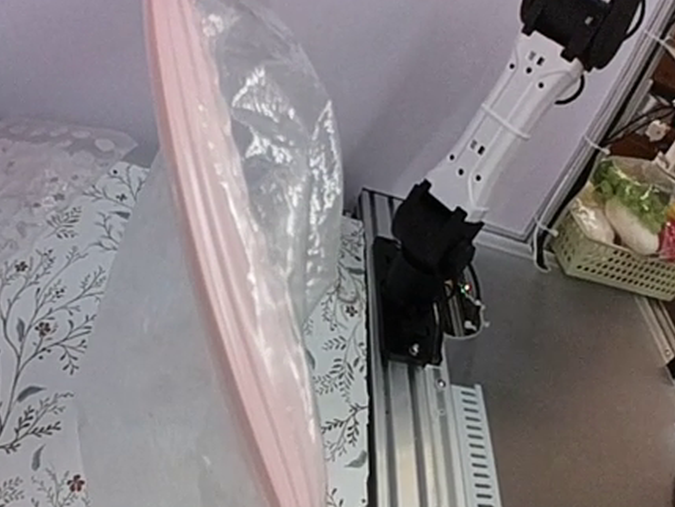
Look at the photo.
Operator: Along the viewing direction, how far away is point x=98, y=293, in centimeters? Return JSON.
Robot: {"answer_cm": 50.4}
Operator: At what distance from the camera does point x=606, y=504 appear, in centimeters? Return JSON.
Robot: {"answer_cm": 48.7}
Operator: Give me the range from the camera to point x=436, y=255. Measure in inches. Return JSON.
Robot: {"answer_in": 20.9}
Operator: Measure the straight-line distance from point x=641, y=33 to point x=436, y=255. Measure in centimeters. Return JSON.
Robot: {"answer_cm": 44.2}
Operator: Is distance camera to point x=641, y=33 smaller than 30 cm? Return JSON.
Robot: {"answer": false}
